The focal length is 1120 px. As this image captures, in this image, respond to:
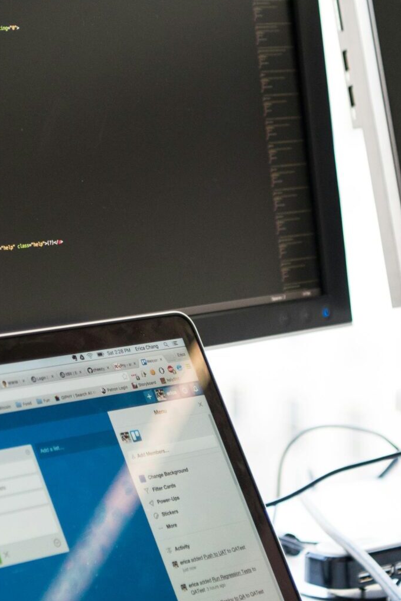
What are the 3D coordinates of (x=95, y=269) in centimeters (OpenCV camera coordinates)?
(-7, -2, 74)

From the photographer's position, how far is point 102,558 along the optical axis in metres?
0.58

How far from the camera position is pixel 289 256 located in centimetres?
83

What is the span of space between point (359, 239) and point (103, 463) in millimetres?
928

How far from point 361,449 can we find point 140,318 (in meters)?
0.94

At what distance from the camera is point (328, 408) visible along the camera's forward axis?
1770 mm

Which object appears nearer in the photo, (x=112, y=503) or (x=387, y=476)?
(x=112, y=503)

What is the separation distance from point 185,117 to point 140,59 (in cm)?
5

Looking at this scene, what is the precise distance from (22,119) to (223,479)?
264 millimetres

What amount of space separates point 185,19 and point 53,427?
1.09 ft

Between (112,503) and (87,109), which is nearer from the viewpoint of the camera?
(112,503)

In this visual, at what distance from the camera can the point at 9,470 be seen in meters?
0.57

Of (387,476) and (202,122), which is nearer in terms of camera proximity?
(202,122)

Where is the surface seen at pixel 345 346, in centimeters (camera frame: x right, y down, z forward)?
(22, 7, 177)

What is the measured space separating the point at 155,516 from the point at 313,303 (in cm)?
28

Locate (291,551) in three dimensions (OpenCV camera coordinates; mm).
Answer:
(70, 194, 885)

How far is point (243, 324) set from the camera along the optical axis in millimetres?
796

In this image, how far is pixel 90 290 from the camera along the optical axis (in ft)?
2.42

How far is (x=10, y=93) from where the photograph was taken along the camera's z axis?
2.34ft

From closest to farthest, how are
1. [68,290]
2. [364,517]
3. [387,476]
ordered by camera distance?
[68,290] → [364,517] → [387,476]

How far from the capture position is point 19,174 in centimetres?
72

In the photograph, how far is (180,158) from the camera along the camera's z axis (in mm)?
779

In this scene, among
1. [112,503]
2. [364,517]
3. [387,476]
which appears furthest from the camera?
[387,476]
